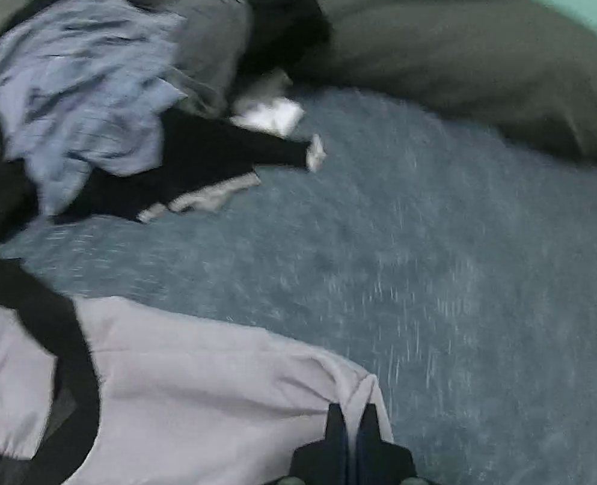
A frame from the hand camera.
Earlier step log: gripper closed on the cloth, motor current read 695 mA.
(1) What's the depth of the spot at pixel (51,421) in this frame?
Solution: 13.9 centimeters
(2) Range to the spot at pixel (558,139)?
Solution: 45.9 centimeters
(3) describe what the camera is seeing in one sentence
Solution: A black gripper is at a pale garment with black trim on a blue-grey fabric surface, with a pile of crumpled clothes at the upper left.
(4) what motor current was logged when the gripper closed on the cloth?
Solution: It was logged at 695 mA.
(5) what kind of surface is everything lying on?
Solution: blue-grey fabric surface
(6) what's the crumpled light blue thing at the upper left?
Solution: It's a piece of light blue fabric, likely a garment, on top of a clothes pile.
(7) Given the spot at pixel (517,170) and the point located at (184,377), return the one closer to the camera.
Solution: the point located at (184,377)
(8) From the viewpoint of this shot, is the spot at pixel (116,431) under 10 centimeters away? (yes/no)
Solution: no
